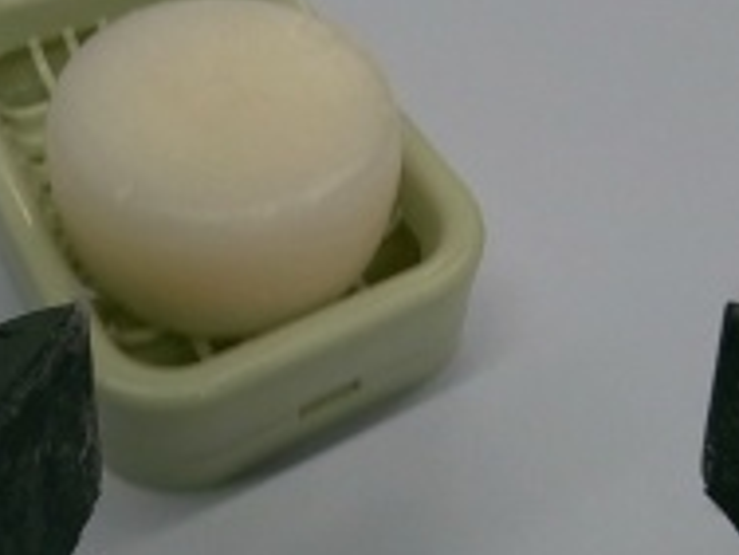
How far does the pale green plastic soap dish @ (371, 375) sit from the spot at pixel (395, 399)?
0.6 inches.
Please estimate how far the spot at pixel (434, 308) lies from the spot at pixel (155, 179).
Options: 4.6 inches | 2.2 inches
2.2 inches
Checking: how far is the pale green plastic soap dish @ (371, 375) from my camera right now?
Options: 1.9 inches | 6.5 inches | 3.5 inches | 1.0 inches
6.5 inches
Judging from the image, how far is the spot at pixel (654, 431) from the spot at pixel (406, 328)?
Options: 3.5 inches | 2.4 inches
2.4 inches
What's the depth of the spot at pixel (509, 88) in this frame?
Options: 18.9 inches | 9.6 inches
9.6 inches
